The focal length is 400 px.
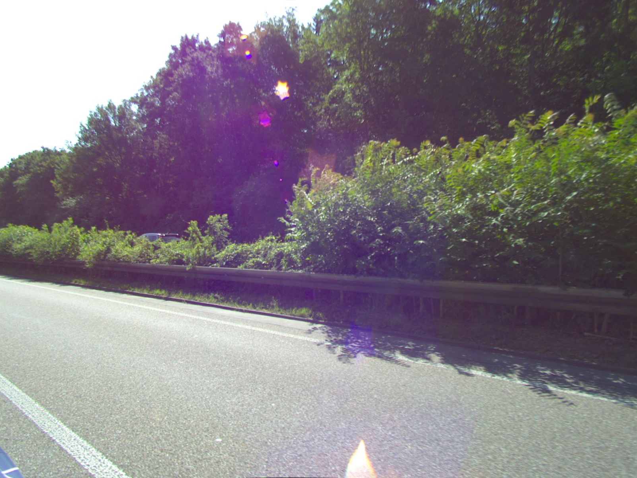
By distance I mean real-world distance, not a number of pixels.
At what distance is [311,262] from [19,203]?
8543 cm

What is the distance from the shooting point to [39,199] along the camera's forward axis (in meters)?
65.2

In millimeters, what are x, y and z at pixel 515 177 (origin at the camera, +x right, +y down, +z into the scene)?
(3041, -924, 6367)

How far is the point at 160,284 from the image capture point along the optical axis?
466 inches

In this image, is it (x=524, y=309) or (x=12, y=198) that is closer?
(x=524, y=309)

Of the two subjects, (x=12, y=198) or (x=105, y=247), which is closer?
(x=105, y=247)

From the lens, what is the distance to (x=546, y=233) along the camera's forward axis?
5985mm

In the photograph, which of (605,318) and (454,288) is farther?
(454,288)

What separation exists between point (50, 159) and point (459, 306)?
266ft

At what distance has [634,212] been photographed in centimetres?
509

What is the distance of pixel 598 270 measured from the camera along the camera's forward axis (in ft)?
17.5

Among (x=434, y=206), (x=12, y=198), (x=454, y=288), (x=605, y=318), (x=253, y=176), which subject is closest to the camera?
(x=605, y=318)

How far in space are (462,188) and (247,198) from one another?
2577 cm

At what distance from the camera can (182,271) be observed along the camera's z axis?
11.0 meters

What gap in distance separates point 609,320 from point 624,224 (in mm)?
1231

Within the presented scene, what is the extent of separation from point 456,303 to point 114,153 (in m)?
49.8

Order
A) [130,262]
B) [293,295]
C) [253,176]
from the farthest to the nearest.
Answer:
[253,176]
[130,262]
[293,295]

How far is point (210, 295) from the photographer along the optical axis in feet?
32.1

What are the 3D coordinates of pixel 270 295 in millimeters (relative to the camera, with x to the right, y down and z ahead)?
(-1116, 1269, 9159)

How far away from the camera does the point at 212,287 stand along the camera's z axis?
10942mm

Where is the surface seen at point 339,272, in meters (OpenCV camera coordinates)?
(0.39, 0.64, 7.77)

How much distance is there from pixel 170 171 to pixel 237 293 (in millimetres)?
39842

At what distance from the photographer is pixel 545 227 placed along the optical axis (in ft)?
18.0
